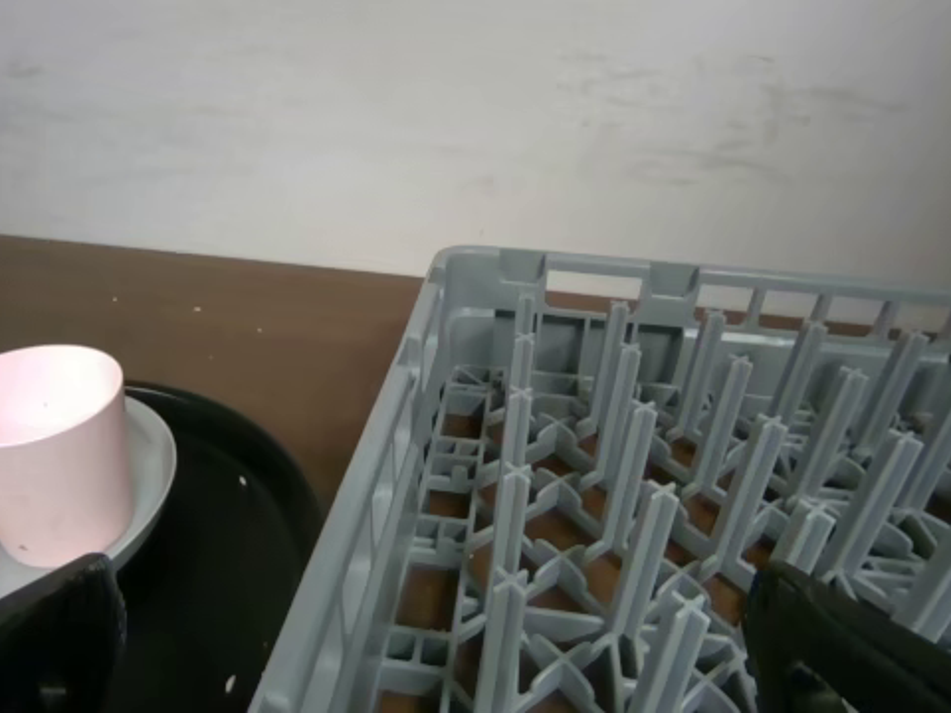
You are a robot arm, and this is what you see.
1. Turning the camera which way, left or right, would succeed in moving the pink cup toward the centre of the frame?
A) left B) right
A
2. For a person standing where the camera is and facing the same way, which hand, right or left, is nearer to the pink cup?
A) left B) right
A
